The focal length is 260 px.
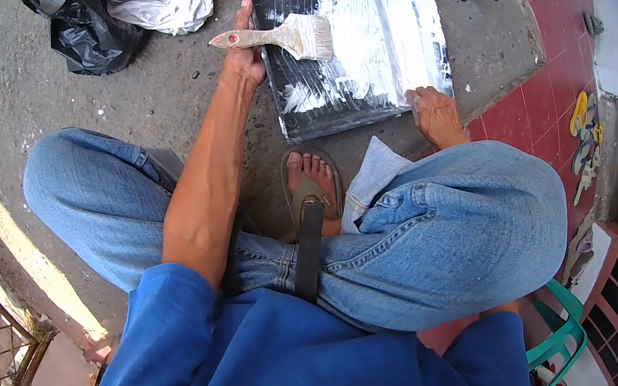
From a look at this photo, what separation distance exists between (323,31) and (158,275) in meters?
0.393

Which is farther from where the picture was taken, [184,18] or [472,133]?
[472,133]

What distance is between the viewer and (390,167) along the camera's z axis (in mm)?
276

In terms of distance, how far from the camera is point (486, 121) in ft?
1.661

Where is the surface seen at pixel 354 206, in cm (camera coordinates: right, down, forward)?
(5.0, 1.5, 28.1)

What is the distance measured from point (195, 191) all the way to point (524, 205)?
0.902 ft

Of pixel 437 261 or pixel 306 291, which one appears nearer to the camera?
pixel 437 261

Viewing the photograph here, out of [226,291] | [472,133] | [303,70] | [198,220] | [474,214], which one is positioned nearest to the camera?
[474,214]

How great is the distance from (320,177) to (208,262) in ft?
1.026

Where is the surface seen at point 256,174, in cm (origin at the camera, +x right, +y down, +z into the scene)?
(-10.5, -3.7, 52.1)

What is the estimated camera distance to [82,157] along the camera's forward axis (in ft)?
0.546

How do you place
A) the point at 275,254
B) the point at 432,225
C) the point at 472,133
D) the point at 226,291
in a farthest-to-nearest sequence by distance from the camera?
the point at 472,133 → the point at 275,254 → the point at 226,291 → the point at 432,225

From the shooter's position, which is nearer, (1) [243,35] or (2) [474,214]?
(2) [474,214]

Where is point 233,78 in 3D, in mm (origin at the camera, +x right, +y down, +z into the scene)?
(-95, -149, 303)

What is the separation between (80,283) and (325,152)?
2.689 ft

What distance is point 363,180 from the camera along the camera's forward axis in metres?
0.306

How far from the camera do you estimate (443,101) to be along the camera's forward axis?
33.9cm

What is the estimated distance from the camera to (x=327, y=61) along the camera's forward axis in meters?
0.380

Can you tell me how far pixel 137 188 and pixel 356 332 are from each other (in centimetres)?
26.6

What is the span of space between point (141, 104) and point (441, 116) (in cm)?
54.0

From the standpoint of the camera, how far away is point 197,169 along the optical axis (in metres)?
0.256

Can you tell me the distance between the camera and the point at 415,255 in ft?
0.586

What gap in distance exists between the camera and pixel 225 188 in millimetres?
269
